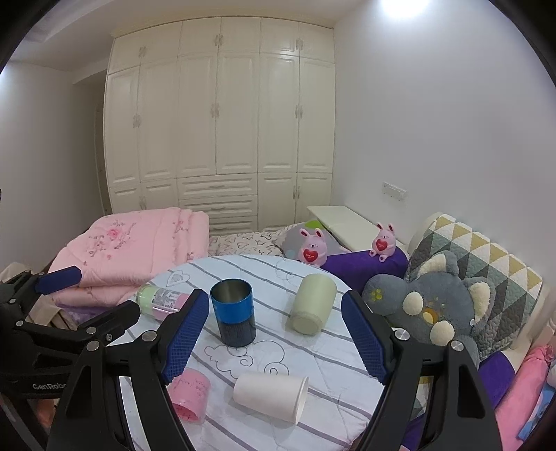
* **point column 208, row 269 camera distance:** 0.54 m
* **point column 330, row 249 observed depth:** 1.20 m
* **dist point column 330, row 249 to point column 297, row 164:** 1.15 m
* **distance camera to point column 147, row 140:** 1.62 m
